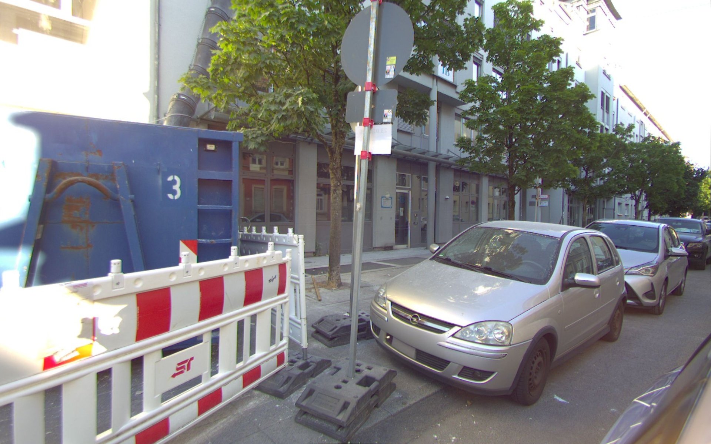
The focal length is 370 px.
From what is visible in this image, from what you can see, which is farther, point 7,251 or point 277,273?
point 277,273

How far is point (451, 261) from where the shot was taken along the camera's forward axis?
4104mm

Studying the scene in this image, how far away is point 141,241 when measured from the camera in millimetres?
3095

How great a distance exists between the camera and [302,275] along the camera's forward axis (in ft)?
26.3

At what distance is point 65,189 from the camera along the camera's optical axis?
2.85 meters

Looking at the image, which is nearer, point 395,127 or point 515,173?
point 395,127

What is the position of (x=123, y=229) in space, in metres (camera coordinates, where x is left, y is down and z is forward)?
(1.86, 0.09, 3.00)

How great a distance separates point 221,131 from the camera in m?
3.38

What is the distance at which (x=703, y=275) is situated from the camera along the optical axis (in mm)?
10078

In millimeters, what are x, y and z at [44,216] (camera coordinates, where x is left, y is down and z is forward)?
(2239, -8, 2691)

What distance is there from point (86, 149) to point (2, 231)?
2.60 feet

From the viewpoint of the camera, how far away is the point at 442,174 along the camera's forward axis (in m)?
16.2

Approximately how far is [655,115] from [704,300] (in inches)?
2317

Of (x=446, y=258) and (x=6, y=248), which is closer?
(x=6, y=248)

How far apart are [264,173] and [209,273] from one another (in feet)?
12.9

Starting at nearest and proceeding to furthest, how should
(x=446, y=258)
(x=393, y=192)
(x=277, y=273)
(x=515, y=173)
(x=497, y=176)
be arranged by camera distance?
(x=446, y=258), (x=277, y=273), (x=515, y=173), (x=393, y=192), (x=497, y=176)

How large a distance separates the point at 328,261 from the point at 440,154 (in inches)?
335

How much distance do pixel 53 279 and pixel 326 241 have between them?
9316mm

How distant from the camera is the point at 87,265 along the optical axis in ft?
9.64

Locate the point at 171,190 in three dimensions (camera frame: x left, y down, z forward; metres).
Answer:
(1.57, -0.23, 3.21)

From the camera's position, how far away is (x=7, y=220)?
2675 mm

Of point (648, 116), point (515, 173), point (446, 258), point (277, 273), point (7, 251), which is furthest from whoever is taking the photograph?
point (648, 116)

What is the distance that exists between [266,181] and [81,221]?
7.64 m
